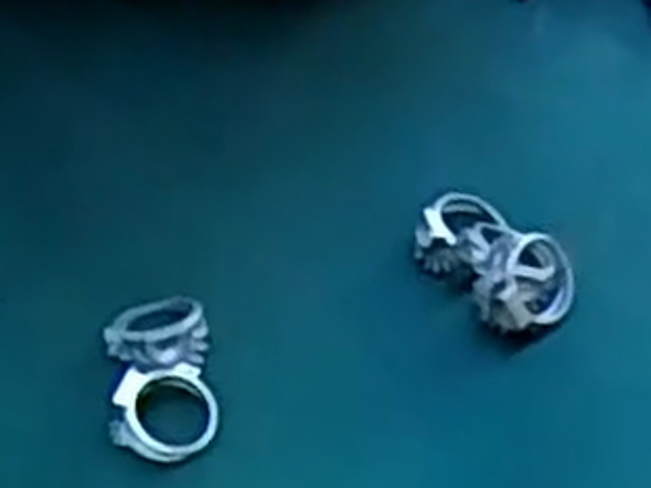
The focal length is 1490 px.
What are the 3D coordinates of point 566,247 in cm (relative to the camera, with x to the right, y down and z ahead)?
(5.7, 0.1, 35.2)

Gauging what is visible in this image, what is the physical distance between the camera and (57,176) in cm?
38.1

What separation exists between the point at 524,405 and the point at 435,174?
6.9 centimetres

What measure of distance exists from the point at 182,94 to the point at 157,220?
0.039 meters

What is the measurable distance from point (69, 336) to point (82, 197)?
4.2cm

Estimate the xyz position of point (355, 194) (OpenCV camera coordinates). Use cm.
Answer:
(0.8, -1.2, 36.9)

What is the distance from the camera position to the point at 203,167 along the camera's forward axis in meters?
0.377

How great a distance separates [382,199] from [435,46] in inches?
2.23

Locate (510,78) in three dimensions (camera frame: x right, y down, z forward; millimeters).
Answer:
(48, -44, 392)

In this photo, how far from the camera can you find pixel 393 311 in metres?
0.347

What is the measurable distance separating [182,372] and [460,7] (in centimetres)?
14.1

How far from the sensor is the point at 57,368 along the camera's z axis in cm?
34.3

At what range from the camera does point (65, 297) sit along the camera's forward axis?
356 mm

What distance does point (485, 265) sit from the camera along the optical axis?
33.6 cm

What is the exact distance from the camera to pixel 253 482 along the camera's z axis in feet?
1.043

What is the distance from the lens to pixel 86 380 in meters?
0.339

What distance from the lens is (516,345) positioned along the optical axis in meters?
0.335

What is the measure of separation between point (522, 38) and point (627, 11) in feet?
0.101
